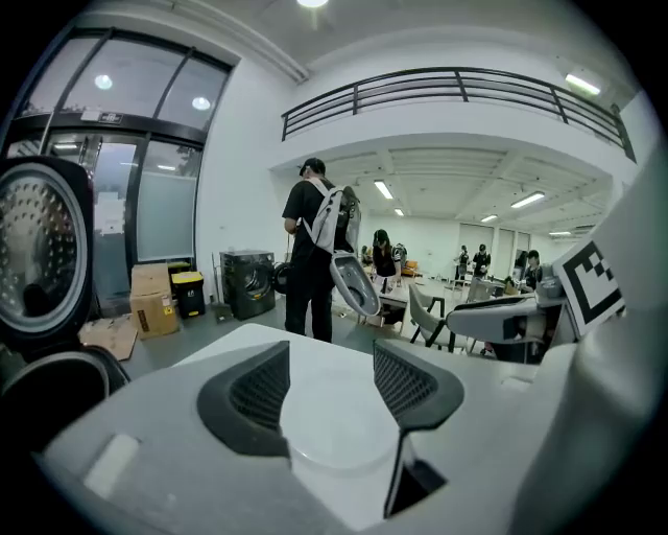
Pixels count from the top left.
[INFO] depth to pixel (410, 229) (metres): 5.23
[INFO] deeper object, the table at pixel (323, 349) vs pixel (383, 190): pixel (383, 190)
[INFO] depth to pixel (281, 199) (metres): 2.93
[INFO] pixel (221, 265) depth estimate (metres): 1.86
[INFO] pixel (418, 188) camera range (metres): 3.44
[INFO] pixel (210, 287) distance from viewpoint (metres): 2.09
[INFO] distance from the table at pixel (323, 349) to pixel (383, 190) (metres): 3.50
